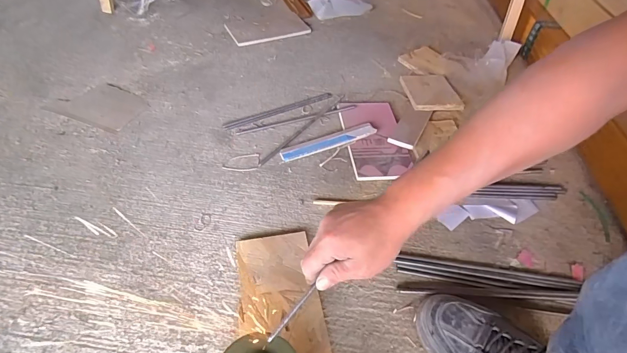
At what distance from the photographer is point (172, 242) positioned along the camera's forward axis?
0.545 meters

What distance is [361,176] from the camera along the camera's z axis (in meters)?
0.652

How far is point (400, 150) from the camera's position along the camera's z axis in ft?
2.278

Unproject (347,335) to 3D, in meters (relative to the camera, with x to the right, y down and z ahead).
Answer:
(0.045, 0.212, 0.468)

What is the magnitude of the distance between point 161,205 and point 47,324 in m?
0.217

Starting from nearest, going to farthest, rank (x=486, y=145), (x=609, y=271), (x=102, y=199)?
(x=609, y=271) < (x=486, y=145) < (x=102, y=199)

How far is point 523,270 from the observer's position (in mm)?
543

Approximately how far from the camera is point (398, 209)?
0.341 meters

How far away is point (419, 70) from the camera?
903 mm

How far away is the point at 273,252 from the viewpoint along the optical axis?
0.530m

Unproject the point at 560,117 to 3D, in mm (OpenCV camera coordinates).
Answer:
(212, -51, 301)

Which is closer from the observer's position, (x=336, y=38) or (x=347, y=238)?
(x=347, y=238)

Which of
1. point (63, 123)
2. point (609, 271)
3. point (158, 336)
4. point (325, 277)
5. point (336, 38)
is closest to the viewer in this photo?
point (609, 271)

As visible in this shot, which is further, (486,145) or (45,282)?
(45,282)

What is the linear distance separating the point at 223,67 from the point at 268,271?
0.581 meters

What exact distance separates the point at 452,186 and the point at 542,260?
1.166ft

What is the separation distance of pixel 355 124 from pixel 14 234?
0.619 m

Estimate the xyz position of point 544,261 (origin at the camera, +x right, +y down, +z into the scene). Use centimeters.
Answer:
(36.8, 13.6, 56.0)

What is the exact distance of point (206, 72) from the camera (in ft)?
2.866

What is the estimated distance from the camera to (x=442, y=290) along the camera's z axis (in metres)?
0.506

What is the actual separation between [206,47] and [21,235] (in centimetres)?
62.0

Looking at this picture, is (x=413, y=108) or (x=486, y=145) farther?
(x=413, y=108)

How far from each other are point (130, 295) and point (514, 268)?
0.568m
